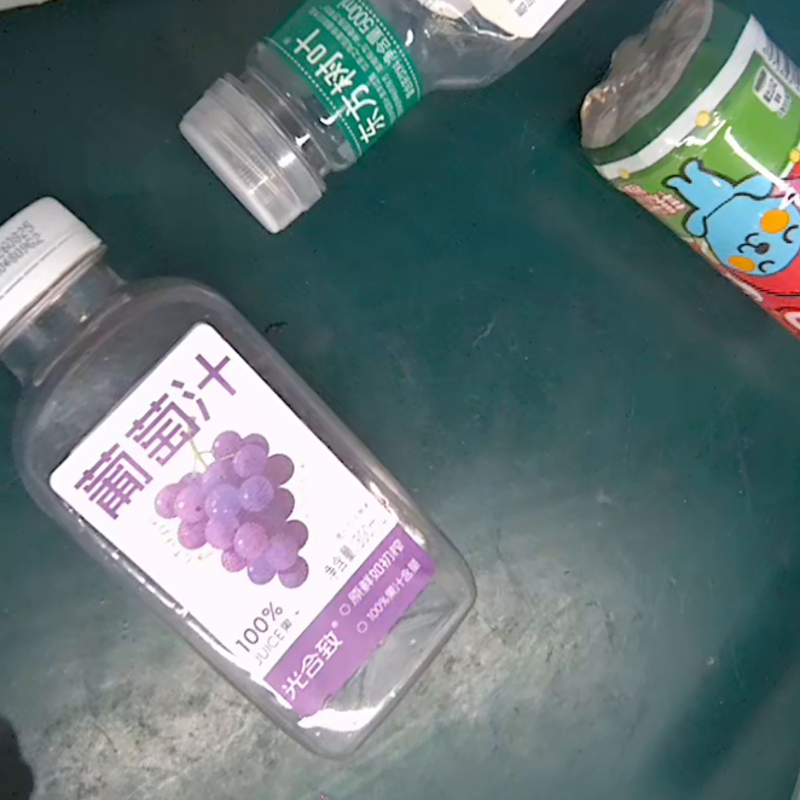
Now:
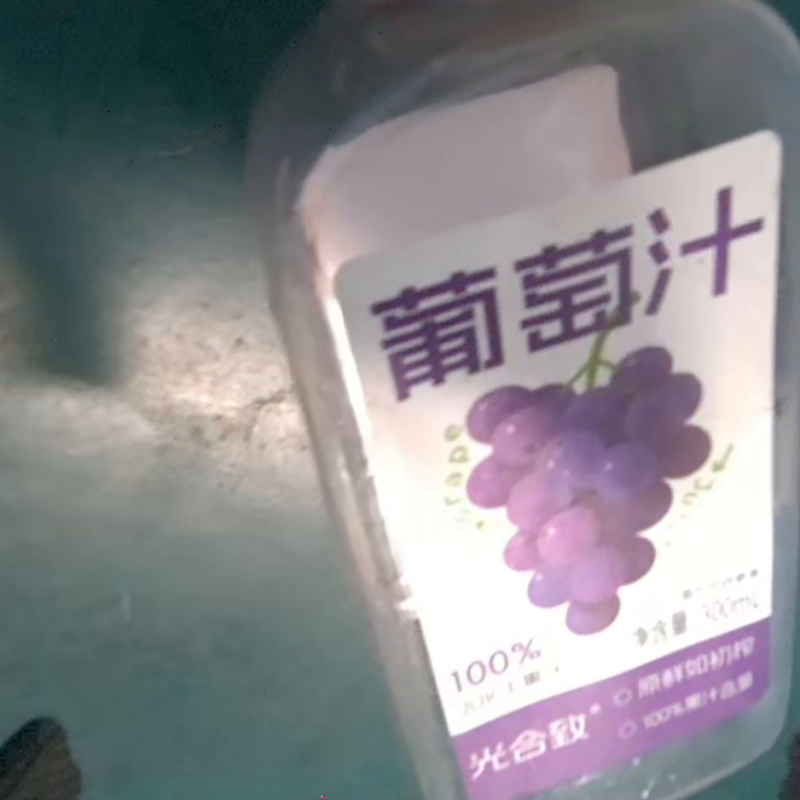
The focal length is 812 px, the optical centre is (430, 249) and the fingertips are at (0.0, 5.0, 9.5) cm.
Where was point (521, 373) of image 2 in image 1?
[166, 478]
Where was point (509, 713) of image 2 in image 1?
[286, 650]
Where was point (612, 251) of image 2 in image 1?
[165, 406]
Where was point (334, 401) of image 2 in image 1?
[87, 531]
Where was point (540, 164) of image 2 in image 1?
[108, 393]
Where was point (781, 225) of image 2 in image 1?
[239, 352]
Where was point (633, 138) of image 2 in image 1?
[142, 361]
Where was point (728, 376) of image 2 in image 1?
[273, 425]
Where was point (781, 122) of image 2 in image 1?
[204, 316]
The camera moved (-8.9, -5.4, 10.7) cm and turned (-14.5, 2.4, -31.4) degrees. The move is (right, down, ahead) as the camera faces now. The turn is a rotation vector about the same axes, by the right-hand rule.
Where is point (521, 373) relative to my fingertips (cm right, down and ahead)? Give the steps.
Same point in image 1: (166, 478)
Lens distortion: small
Corrected for the turn = (166, 478) rotated by (14.5, -2.4, 31.4) degrees = (107, 100)
Shift in x = 107 - 521 = -414 px
Pixels from centre = 107 - 430 = -323 px
Depth = (focal length * move right - pixels from centre * move ahead) / shift = (812 * (-8.9) - (-323) * 10.7) / (-414) = (-7226.8 - (-3456.1)) / (-414) = -3770.7 / (-414) = 9.1 cm
Right of the camera = (x - centre x) * depth / focal length = (521 - 430) * 9.1 / 812 = 1.0 cm
Down from the camera = (y - centre y) * depth / focal length = (373 - 249) * 9.1 / 812 = 1.4 cm
Offset = (right, down, depth) - fingertips = (1.0, 1.4, 9.1) - (0.0, 5.0, 9.5) = (1.0, -3.6, -0.4) cm
If I closed now, would that point be between the fingertips? no
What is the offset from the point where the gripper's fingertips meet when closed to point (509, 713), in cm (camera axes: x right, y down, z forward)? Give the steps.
Same point in image 1: (286, 650)
Lens distortion: small
Corrected for the turn = (286, 650) rotated by (14.5, -2.4, 31.4) degrees = (139, 300)
Shift in y = 300 - 713 = -413 px
Pixels from centre = 300 - 249 = 51 px
Depth = (focal length * move down - pixels from centre * move ahead) / shift = (812 * (-5.4) - 51 * 10.7) / (-413) = (-4384.8 - 545.7) / (-413) = -4930.5 / (-413) = 11.9 cm
Right of the camera ~ 1.2 cm
Down from the camera ~ 6.3 cm
Offset = (right, down, depth) - fingertips = (1.2, 6.3, 11.9) - (0.0, 5.0, 9.5) = (1.2, 1.3, 2.4) cm
If I closed now, would that point be between the fingertips? no
